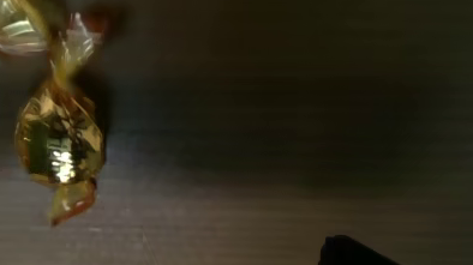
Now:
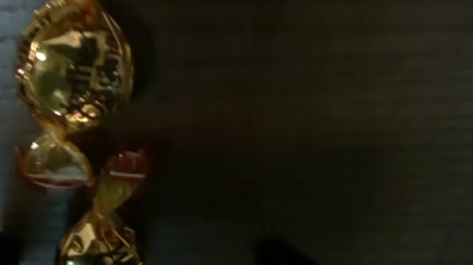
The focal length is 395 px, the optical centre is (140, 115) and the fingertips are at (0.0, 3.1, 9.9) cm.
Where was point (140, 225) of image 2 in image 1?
[101, 100]
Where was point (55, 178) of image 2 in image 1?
[13, 40]
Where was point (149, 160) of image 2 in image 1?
[106, 17]
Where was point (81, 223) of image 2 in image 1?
[39, 90]
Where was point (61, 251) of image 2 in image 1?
[20, 117]
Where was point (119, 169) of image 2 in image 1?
[74, 28]
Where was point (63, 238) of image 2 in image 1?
[22, 106]
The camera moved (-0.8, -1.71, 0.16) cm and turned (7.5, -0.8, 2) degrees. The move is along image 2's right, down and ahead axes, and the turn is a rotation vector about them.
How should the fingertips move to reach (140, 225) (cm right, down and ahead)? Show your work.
Same point in image 1: (101, 100)
Lens distortion: small
With the camera's turn undone = (101, 100) rotated by (-7.5, 0.8, -2) degrees = (107, 153)
Disparity in y = 153 - 225 = -72 px
Pixels from centre = 153 - 115 = 38 px
Depth = (focal length · move down - pixels from centre · move ahead) / disparity = (395 · (-1.71) - 38 · 0.16) / (-72) = (-675.45 - 6.08) / (-72) = -681.53 / (-72) = 9.5 cm
Right of the camera = (x - centre x) · depth / focal length = (140 - 140) · 9.5 / 395 = 0.0 cm
Down from the camera = (y - centre y) · depth / focal length = (225 - 115) · 9.5 / 395 = 2.6 cm
Offset = (right, down, depth) - fingertips = (0.0, 2.6, 9.5) - (0.0, 3.1, 9.9) = (0.0, -0.5, -0.4) cm
Between the fingers? yes
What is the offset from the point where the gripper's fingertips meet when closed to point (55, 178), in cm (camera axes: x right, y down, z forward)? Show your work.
Same point in image 1: (13, 40)
Lens distortion: small
With the camera's turn undone = (13, 40) rotated by (-7.5, 0.8, -2) degrees = (19, 97)
Disparity in y = 97 - 178 = -81 px
Pixels from centre = 97 - 115 = -18 px
Depth = (focal length · move down - pixels from centre · move ahead) / disparity = (395 · (-1.71) - (-18) · 0.16) / (-81) = (-675.45 - (-2.88)) / (-81) = -672.57 / (-81) = 8.3 cm
Right of the camera = (x - centre x) · depth / focal length = (55 - 140) · 8.3 / 395 = -1.8 cm
Down from the camera = (y - centre y) · depth / focal length = (178 - 115) · 8.3 / 395 = 1.3 cm
Offset = (right, down, depth) - fingertips = (-1.8, 1.3, 8.3) - (0.0, 3.1, 9.9) = (-1.8, -1.8, -1.6) cm
Between the fingers? no
